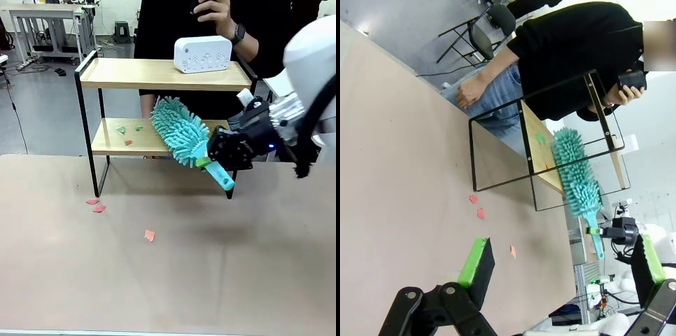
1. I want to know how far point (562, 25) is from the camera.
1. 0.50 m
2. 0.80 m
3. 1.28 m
2
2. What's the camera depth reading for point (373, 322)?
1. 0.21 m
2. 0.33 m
2
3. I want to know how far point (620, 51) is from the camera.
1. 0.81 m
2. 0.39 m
1
